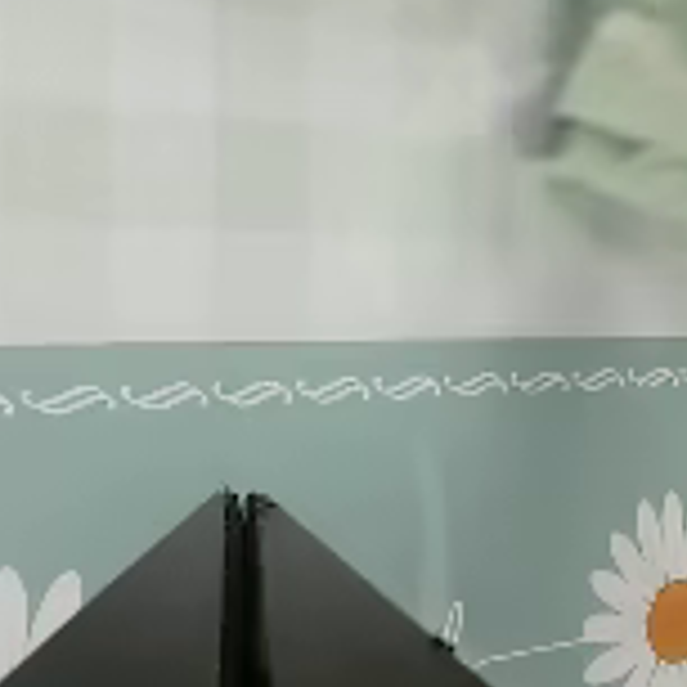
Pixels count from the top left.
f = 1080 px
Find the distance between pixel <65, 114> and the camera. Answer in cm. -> 34.2 cm.
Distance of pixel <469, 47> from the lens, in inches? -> 17.1 in.
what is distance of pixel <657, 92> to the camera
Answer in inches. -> 19.5 in.
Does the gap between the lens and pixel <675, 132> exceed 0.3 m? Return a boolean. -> True
